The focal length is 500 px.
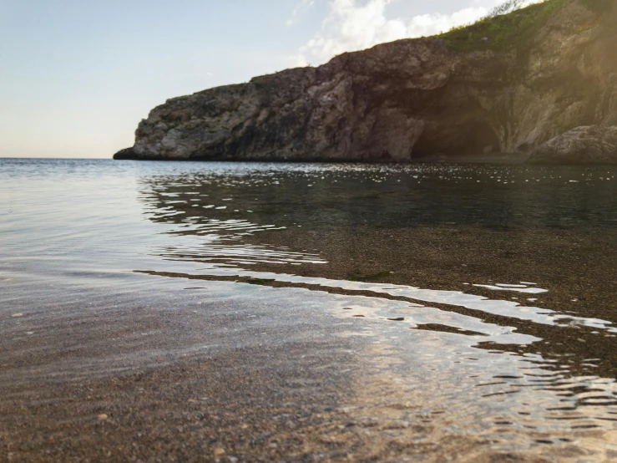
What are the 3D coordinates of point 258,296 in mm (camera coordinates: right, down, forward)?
(-546, 705, 5426)

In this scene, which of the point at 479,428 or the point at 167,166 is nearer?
the point at 479,428

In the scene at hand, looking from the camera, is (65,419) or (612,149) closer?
(65,419)

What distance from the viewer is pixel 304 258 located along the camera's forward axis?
7617mm

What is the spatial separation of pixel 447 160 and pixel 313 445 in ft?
253

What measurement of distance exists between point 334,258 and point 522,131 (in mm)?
68145

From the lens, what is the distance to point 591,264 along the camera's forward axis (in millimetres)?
7020

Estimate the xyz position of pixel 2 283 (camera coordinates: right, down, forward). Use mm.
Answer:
(-3654, 622, 5934)

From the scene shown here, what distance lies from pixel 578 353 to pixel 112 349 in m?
3.54

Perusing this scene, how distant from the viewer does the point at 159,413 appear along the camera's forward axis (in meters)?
2.82

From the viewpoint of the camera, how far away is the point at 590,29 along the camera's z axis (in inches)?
2216

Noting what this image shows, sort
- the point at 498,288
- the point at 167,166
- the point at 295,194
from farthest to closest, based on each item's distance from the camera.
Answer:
the point at 167,166 → the point at 295,194 → the point at 498,288

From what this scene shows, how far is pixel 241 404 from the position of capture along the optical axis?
2908 mm

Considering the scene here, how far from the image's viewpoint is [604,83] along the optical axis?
55062mm

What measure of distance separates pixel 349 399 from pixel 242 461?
836mm

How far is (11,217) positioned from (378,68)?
226ft

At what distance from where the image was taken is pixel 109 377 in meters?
3.31

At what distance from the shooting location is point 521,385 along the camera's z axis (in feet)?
10.3

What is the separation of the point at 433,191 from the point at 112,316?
1832 cm

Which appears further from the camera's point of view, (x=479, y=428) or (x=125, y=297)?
(x=125, y=297)

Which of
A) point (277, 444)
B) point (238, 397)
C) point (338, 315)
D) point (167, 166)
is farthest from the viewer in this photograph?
point (167, 166)

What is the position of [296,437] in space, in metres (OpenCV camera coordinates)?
(-0.06, 1.06, 2.56)

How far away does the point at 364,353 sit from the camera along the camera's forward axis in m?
3.72
